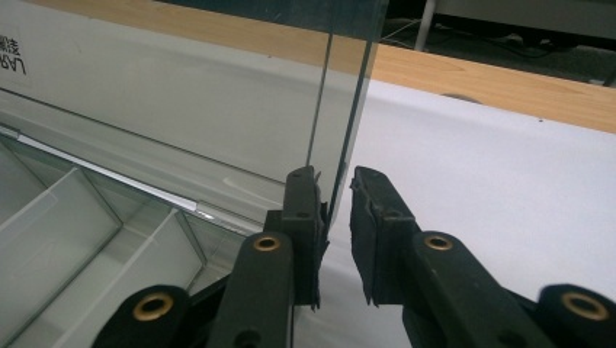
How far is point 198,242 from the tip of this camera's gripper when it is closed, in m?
0.057

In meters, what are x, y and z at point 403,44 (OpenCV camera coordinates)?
(0.483, -0.656, 1.588)

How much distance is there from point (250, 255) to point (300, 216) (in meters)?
0.016

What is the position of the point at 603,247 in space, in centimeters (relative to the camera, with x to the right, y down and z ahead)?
(13.7, 3.4, 14.5)

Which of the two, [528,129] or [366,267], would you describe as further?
[528,129]

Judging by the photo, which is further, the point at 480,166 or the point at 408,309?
the point at 480,166

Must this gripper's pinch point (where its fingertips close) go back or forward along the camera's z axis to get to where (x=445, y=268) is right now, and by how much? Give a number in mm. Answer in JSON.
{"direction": "back", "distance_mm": 54}

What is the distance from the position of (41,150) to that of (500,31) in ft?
6.605

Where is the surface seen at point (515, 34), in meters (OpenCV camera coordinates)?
(1.099, -0.742, 1.658)

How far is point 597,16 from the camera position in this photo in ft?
3.715

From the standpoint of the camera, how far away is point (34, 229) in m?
0.112

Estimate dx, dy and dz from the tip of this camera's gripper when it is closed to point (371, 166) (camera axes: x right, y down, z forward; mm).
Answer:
(27, -11, 67)

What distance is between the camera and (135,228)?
0.493 ft

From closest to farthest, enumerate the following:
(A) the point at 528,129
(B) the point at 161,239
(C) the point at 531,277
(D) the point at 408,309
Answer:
(D) the point at 408,309 < (B) the point at 161,239 < (C) the point at 531,277 < (A) the point at 528,129

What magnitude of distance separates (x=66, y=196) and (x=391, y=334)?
13.5 cm

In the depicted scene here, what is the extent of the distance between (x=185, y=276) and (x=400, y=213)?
9.3 cm

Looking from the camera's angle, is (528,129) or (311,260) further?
(528,129)

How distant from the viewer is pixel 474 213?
0.157 meters

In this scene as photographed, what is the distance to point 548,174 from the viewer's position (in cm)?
17.4

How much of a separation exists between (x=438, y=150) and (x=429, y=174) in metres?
0.022

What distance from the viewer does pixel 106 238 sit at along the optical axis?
0.144m

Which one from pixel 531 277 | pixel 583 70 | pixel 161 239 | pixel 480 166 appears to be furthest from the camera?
pixel 583 70

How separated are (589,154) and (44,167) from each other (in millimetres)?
289

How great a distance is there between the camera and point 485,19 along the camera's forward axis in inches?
50.61

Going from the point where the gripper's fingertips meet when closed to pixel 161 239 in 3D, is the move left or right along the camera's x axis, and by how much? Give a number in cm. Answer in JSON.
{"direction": "left", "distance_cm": 5.7}

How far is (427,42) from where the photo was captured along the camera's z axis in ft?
5.348

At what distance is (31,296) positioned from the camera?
0.393ft
